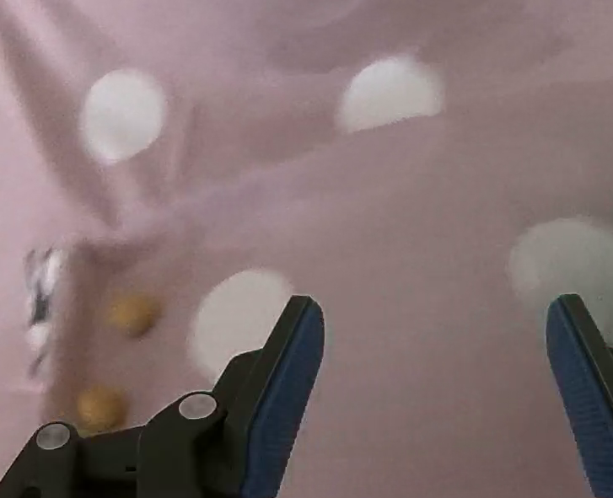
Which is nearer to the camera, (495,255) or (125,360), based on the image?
(495,255)

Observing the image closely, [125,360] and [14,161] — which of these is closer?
[125,360]

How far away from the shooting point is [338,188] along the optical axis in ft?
0.998

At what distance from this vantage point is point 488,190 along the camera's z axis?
0.247m

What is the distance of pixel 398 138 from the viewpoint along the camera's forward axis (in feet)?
0.955

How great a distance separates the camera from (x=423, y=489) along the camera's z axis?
0.204 meters

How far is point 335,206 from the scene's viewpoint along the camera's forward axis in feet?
1.003

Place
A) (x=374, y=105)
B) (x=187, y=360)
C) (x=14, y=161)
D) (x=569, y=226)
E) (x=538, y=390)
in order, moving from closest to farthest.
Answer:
1. (x=538, y=390)
2. (x=569, y=226)
3. (x=187, y=360)
4. (x=374, y=105)
5. (x=14, y=161)

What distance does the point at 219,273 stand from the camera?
1.076ft

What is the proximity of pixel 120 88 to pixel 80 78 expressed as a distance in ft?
0.117

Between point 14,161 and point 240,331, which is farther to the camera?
point 14,161

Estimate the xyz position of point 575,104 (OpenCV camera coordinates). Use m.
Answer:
(0.166, -0.089, 0.284)

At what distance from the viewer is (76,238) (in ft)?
1.152

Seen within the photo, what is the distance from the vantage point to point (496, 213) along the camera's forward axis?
237 mm

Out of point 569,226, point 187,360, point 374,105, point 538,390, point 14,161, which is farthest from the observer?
point 14,161

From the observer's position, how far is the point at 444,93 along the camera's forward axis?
32.3 cm

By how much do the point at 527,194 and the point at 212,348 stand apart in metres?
0.193

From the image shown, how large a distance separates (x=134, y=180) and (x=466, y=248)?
0.228 metres

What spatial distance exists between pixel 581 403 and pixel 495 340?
0.461 ft

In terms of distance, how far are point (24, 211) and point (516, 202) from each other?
0.367 metres

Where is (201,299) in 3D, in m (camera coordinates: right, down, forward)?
(-0.067, 0.032, 0.322)

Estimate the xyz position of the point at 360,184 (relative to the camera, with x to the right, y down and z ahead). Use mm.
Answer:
(31, -37, 299)

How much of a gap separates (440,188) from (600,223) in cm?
8.7
